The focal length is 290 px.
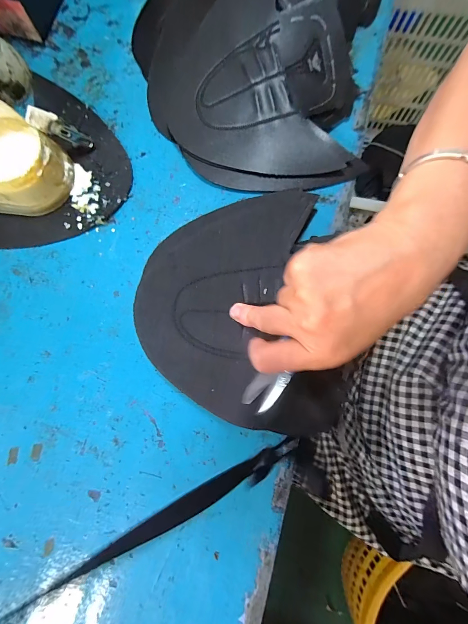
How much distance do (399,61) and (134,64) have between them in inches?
23.24

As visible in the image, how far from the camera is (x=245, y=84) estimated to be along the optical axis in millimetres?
293

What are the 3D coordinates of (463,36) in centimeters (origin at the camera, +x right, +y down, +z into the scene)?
(43.3, -51.9, 54.6)

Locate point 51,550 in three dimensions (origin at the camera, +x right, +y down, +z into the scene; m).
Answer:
(-0.157, 0.204, 0.249)

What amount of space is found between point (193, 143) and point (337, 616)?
1.246 metres

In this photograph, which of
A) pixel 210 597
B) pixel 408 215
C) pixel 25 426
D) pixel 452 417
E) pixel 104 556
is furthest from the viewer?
pixel 25 426

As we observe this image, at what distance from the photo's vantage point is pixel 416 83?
651mm

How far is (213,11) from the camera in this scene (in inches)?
11.86

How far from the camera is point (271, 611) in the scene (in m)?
0.851

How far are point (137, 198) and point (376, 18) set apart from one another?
356 millimetres

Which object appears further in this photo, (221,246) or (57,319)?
(57,319)

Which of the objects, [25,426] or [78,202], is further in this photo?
[78,202]

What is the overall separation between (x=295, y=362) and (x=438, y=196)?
0.127 metres

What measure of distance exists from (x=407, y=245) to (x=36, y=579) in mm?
383

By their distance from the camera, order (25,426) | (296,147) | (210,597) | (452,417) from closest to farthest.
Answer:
(452,417)
(210,597)
(25,426)
(296,147)

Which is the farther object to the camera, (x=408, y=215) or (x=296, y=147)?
(x=296, y=147)

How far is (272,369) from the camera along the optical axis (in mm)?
186

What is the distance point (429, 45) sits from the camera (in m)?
0.569

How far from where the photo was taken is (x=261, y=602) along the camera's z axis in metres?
0.237

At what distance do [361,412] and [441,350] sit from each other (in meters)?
0.098

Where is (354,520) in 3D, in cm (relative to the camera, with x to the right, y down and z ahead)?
(14.6, 25.2, 35.1)

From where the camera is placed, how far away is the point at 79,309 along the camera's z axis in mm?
285

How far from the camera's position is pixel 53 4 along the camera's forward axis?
340mm
